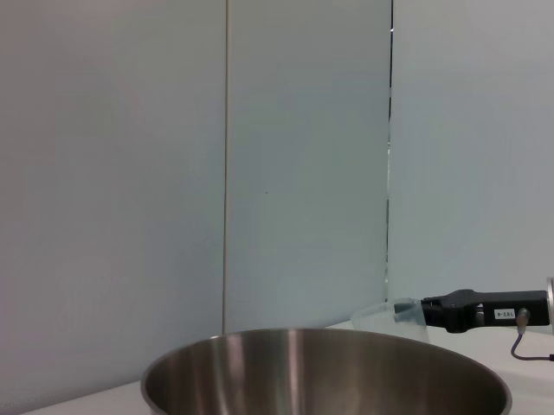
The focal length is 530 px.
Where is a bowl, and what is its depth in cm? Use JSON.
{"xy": [320, 372], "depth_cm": 42.3}
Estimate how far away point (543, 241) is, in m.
0.77
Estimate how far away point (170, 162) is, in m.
0.59
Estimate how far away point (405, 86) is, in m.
0.93
